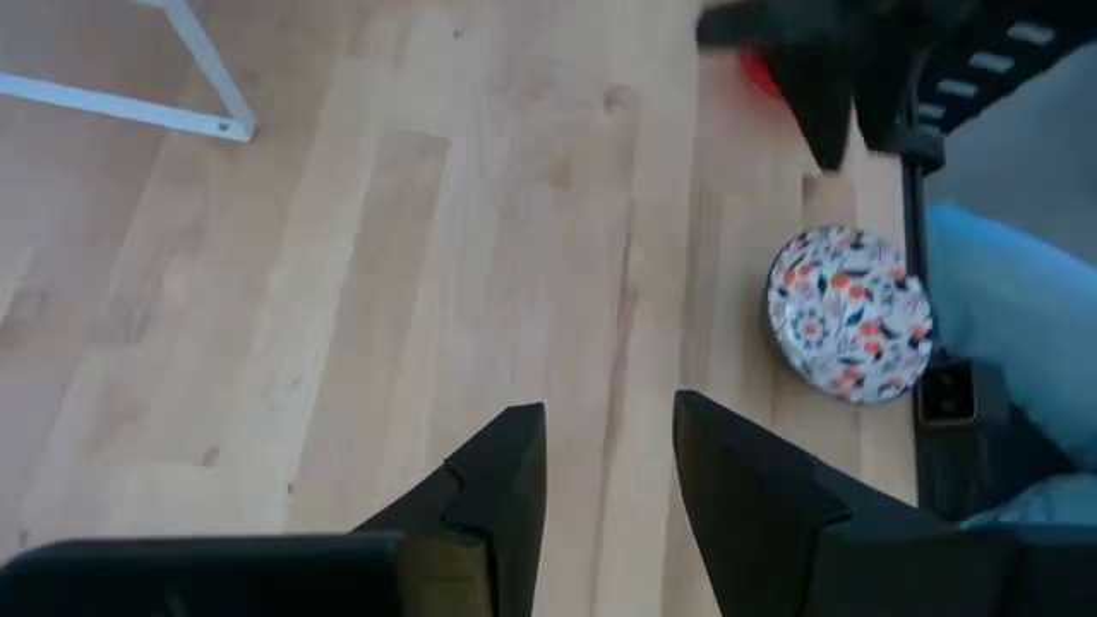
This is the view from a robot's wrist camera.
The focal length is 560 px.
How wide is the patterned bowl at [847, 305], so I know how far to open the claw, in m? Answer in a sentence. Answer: To fit around the patterned bowl at [847, 305], the fingers should spread 0.104 meters.
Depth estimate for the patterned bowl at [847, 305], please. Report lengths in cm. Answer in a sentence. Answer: Measured from the camera, the patterned bowl at [847, 305] is 40.3 centimeters away.
